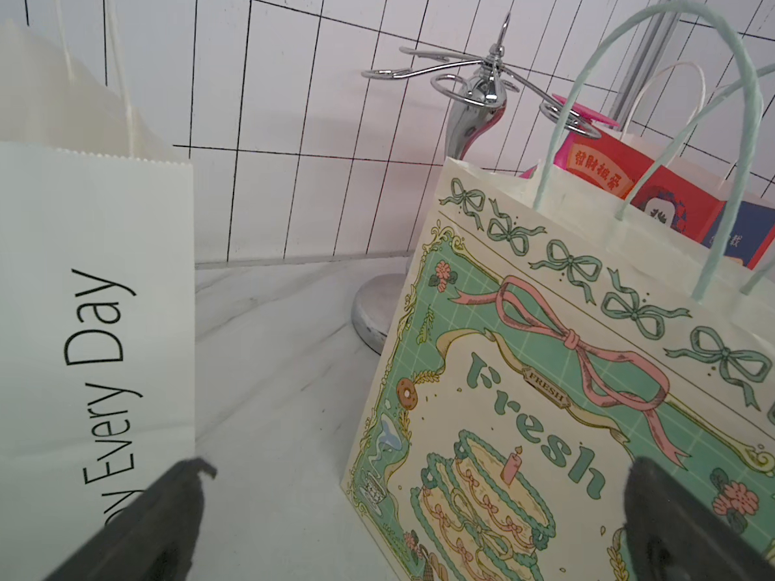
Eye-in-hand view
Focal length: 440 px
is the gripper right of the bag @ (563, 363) no
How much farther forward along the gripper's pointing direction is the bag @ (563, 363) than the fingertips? about 3.9 in
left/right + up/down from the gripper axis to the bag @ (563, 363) 3.1 in to the right, 2.4 in down
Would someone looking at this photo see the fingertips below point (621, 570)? no
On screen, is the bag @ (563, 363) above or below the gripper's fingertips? above
